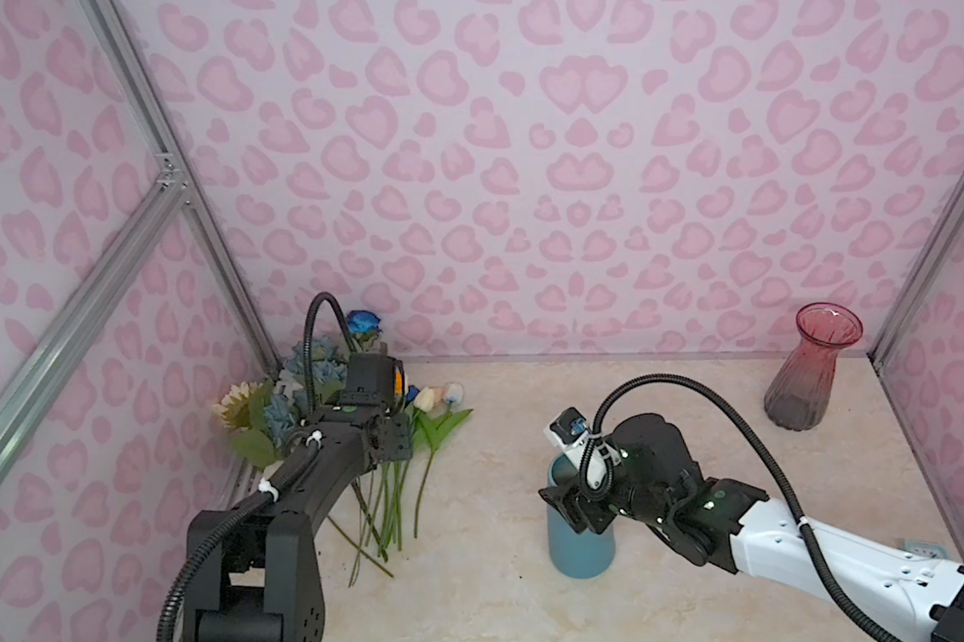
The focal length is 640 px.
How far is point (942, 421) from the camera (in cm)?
110.9
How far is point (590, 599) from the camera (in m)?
0.923
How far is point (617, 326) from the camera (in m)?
1.208
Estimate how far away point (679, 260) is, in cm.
110.2
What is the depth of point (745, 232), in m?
1.064
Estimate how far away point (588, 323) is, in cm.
120.3
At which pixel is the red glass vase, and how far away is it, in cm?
(797, 394), 106.2 cm
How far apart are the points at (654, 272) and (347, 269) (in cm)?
53.5
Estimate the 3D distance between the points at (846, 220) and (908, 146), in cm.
13.4
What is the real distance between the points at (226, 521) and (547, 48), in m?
0.717
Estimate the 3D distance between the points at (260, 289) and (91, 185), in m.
0.354
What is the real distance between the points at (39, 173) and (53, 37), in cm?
16.0
